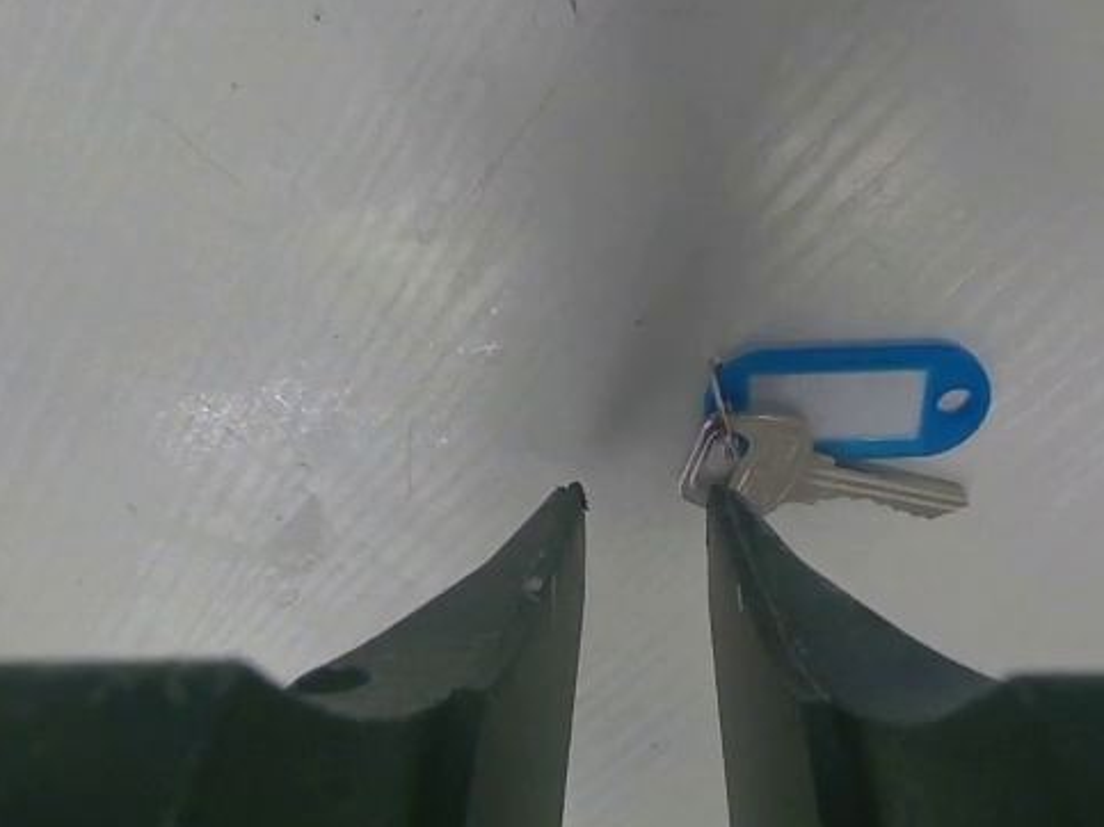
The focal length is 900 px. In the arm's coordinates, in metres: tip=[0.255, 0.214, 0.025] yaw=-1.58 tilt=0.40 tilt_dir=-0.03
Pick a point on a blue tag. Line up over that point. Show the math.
Blue tag: at (956, 382)
Going straight down, the gripper lands at: (643, 470)
Gap right in the image ~ 0.054 m
Gap up in the image ~ 0.017 m
Image right, in the arm's axes = (cos(yaw), sin(yaw)) = (cos(-1.58), sin(-1.58)) = (-0.009, -1.000)
Image up, in the arm's axes = (-sin(yaw), cos(yaw)) = (1.000, -0.009)
Move = gap right * image right + gap up * image up = 0.054 * (-0.009, -1.000) + 0.017 * (1.000, -0.009) = (0.017, -0.054) m
New position = tip + move = (0.255, 0.214) + (0.017, -0.054) = (0.272, 0.160) m
Distance to move = sqrt(0.017**2 + (-0.054)**2) = 0.057 m
Already lined up (within 0.02 m)? 0.057 >= 0.02, so no
